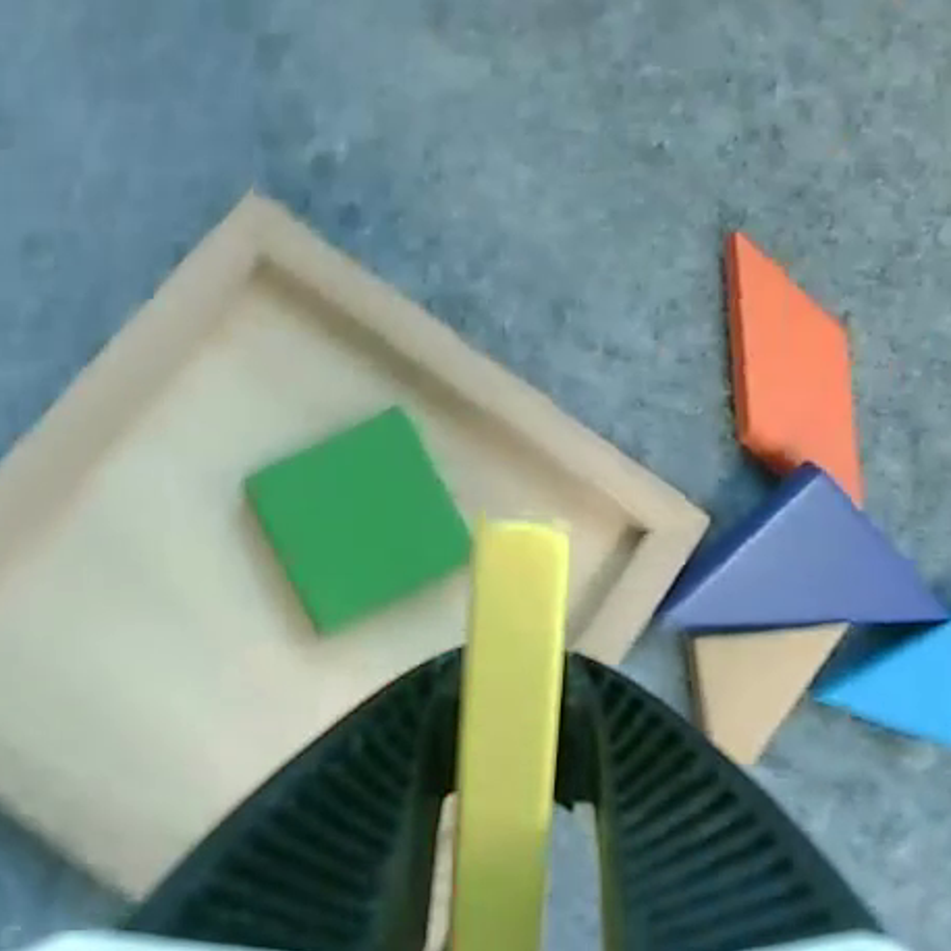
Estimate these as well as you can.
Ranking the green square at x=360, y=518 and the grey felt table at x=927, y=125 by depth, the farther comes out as the grey felt table.
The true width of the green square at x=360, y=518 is 3.5 centimetres.
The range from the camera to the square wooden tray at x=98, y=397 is 18.4 centimetres.
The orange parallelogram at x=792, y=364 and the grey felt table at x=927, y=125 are 8.5 centimetres apart.
